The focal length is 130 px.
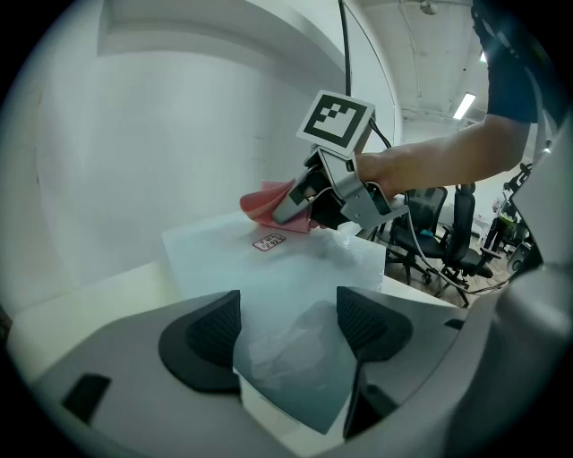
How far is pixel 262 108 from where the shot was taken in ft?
1.390

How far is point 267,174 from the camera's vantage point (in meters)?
0.559

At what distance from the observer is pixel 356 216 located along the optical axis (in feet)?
0.485

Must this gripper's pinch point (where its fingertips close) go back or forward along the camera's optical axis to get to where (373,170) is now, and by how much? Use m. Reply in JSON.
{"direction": "forward", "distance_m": 0.023}

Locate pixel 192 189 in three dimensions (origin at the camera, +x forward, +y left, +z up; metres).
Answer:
(0.374, 0.302, 0.123)

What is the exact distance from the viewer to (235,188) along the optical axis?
0.481 metres

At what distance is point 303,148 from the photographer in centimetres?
64.4

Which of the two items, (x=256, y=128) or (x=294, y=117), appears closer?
(x=256, y=128)

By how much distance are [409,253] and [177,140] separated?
1.762 metres

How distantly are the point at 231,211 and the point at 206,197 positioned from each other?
0.365 ft

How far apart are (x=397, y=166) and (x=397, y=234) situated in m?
1.277

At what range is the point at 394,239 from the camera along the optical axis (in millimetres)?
1064

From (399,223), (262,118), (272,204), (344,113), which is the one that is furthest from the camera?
(399,223)

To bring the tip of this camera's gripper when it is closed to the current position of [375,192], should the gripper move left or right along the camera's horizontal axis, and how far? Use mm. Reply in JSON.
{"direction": "right", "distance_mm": 95}

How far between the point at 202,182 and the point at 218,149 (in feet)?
0.396

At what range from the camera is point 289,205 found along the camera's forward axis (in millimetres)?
184

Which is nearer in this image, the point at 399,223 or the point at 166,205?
the point at 166,205

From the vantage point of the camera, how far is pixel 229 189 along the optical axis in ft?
1.523

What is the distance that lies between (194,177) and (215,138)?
145 mm

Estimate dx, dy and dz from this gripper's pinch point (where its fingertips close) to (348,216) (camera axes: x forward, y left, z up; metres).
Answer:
(0.042, -0.065, 0.066)

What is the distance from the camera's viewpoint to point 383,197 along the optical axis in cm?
13.4

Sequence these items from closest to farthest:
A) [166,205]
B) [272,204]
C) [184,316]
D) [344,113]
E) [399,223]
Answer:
[184,316] → [344,113] → [272,204] → [166,205] → [399,223]

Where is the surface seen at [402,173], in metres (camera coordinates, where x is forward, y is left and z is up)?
(0.125, -0.136, 0.065)

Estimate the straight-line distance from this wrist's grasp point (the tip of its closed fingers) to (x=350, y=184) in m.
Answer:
0.113

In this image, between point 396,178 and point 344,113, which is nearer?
point 344,113

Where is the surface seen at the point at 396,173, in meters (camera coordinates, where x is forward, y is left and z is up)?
(0.128, -0.128, 0.063)
